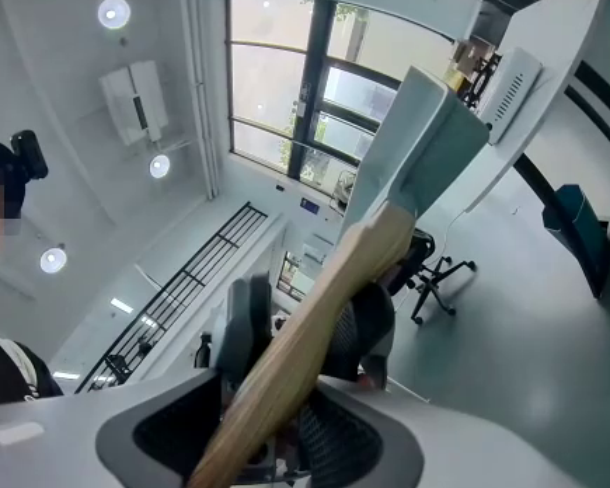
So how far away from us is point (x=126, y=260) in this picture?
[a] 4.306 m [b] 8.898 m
a
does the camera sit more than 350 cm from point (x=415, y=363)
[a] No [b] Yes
a
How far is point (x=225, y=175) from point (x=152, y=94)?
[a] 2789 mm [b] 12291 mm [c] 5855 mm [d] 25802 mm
a
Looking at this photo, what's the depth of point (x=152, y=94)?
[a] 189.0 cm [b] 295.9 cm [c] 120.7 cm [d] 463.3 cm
b
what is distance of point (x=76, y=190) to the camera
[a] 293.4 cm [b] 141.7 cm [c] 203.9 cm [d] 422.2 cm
a
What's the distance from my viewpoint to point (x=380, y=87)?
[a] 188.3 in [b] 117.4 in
b
